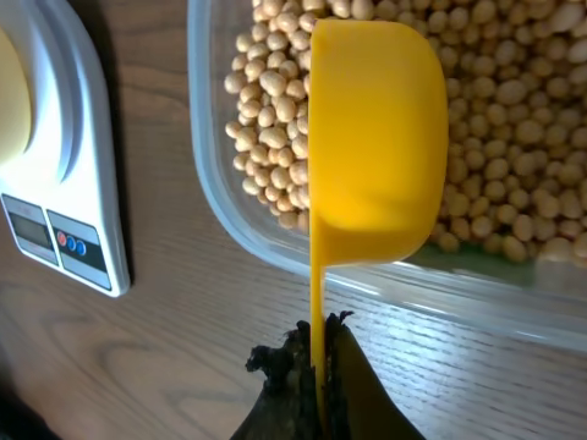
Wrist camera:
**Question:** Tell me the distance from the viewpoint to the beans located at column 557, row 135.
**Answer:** 11.2 cm

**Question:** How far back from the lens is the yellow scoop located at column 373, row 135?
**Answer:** 8.4 cm

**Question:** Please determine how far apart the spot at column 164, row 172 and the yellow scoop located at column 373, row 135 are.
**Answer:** 20.7 cm

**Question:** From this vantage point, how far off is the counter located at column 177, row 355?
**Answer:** 30.7 cm

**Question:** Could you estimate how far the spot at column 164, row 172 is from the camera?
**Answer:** 26.4 cm

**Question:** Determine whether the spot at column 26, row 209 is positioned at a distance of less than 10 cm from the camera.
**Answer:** no

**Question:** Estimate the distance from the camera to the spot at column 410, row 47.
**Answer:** 8.9 cm

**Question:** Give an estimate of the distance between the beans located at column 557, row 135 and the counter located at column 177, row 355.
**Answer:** 28.6 cm

